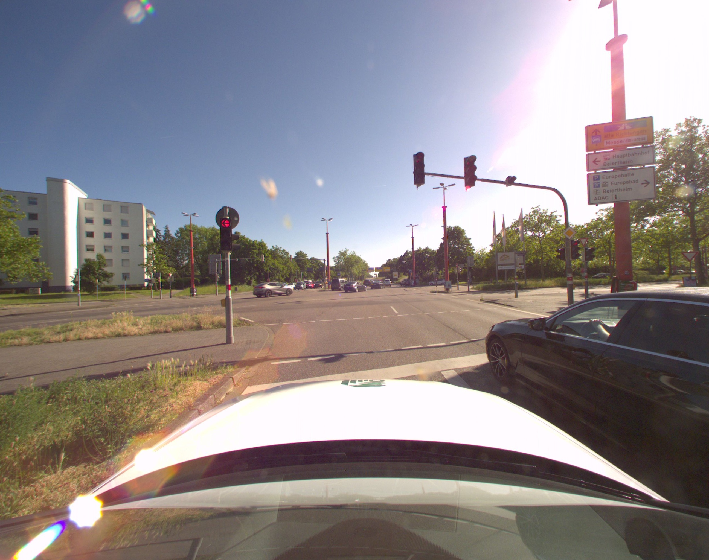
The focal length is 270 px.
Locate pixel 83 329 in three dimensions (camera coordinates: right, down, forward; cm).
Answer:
(-884, 163, 850)

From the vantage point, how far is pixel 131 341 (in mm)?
7395

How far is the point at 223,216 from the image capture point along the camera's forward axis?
7.05 m

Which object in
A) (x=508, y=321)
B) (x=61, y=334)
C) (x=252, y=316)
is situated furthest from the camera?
(x=252, y=316)

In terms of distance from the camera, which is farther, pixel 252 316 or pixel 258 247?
pixel 258 247

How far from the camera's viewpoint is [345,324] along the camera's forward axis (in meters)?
9.56

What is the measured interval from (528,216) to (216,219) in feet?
135

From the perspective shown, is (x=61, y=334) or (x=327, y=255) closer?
(x=61, y=334)

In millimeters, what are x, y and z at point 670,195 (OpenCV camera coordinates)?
(25582, -6722, 21814)

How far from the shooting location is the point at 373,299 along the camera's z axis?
20.7 meters

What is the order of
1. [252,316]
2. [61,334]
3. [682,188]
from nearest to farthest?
1. [61,334]
2. [252,316]
3. [682,188]

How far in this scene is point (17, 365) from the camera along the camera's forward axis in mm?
5473

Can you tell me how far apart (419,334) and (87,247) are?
2834 inches

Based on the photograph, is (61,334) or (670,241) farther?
(670,241)

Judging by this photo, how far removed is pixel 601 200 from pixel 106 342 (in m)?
16.7

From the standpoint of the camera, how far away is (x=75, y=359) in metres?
5.73

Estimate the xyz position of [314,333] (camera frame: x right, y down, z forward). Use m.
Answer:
(-1.33, 1.63, 7.90)

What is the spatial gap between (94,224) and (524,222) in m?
76.6

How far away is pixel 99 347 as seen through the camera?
6.87 m

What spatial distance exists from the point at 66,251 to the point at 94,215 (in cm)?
917

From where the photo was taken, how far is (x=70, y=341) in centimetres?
784

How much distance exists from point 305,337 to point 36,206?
241 feet

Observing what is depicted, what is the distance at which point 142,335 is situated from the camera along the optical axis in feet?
28.0
